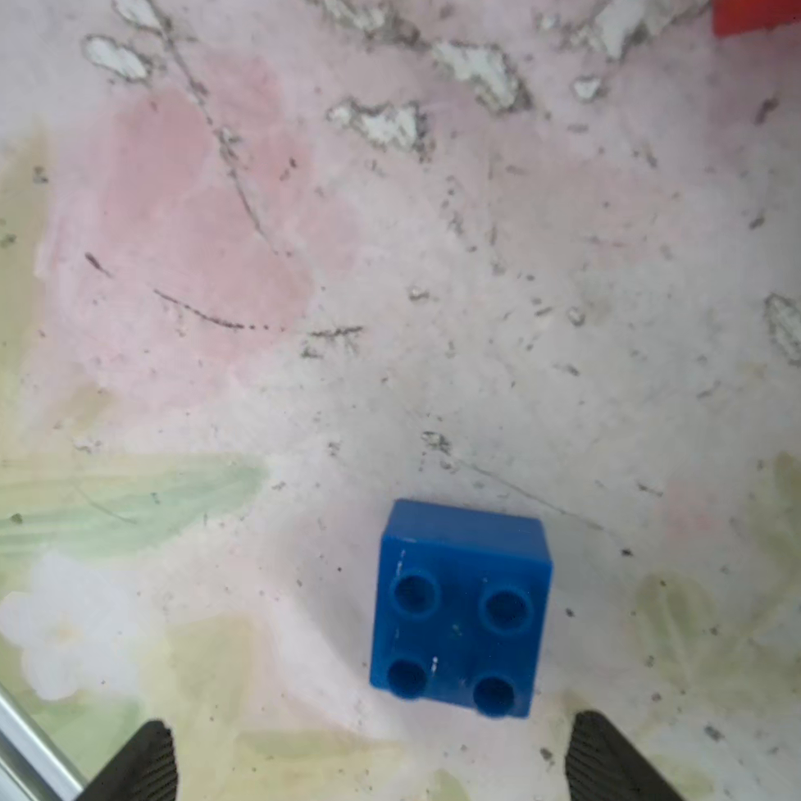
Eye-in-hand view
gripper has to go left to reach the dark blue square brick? no
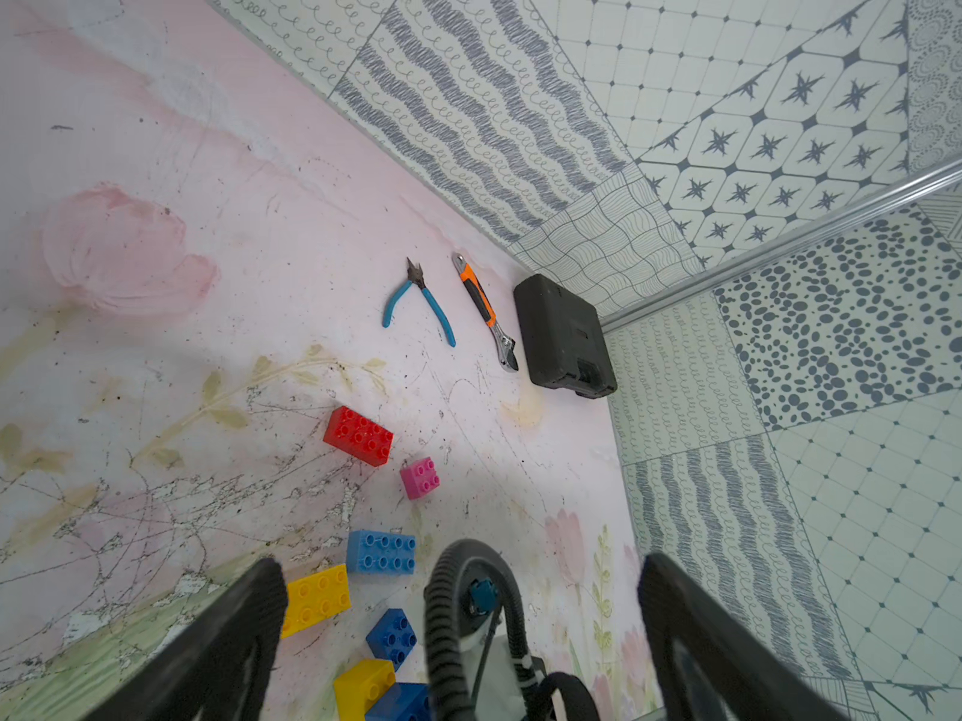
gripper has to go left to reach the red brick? yes
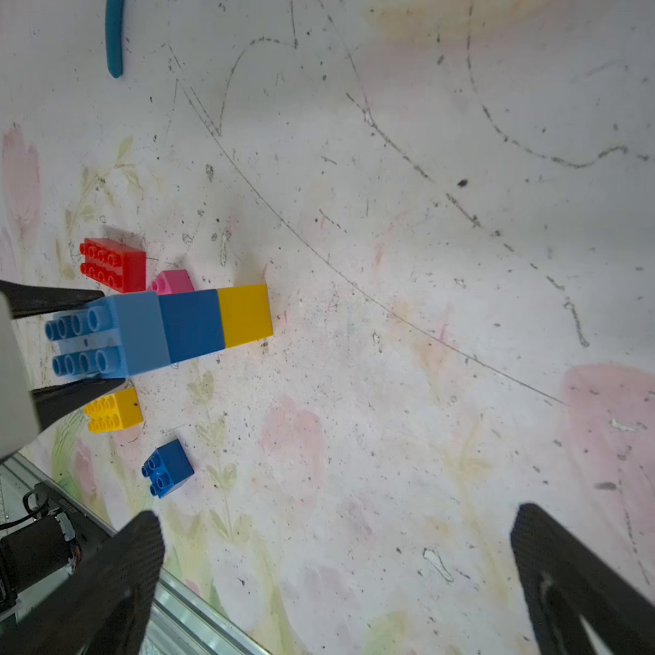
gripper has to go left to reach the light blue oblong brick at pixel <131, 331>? yes
